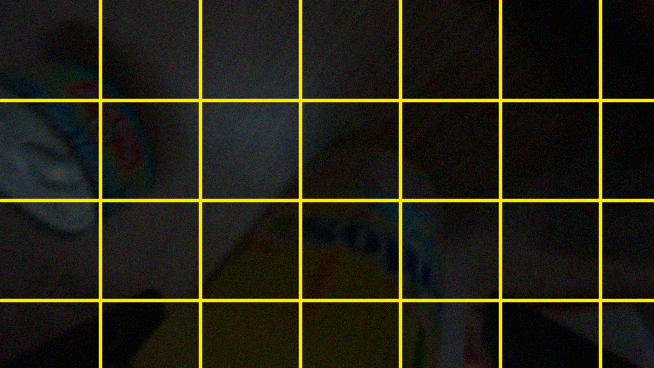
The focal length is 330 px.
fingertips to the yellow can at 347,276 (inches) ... right by 0.2, up by 1.1, back by 0.9
